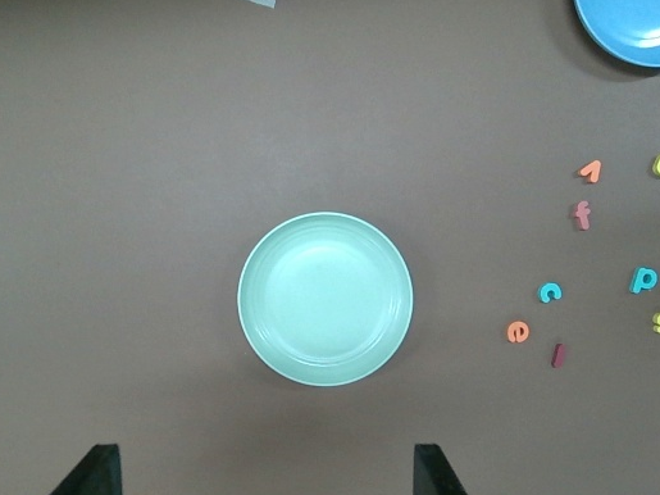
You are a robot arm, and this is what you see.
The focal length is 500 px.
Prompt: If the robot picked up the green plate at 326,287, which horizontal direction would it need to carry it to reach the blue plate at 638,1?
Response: right

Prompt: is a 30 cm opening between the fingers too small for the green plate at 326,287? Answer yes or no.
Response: No

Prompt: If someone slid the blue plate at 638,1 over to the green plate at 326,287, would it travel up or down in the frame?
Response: down

